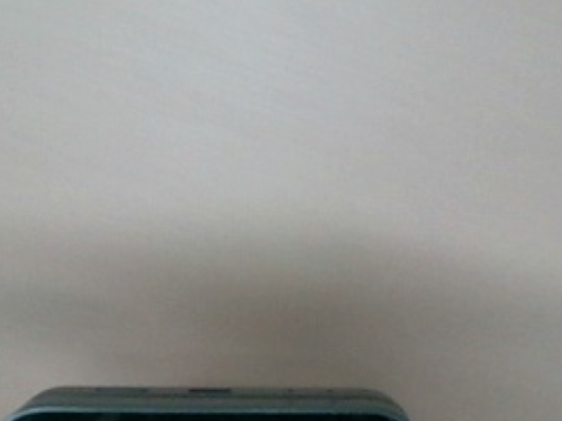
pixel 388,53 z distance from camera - 214 millimetres
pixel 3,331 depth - 221 millimetres
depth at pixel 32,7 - 214 millimetres
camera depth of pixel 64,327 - 220 millimetres
